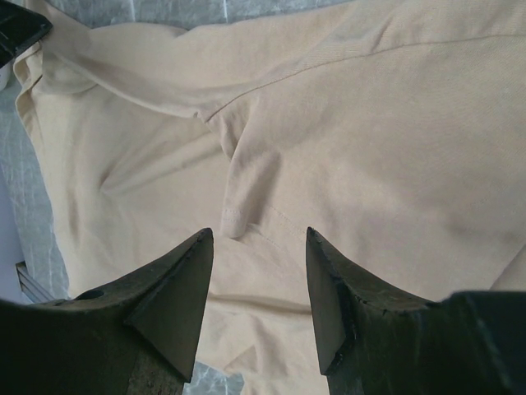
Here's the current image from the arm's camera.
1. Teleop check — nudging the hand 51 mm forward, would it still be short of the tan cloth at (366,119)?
yes
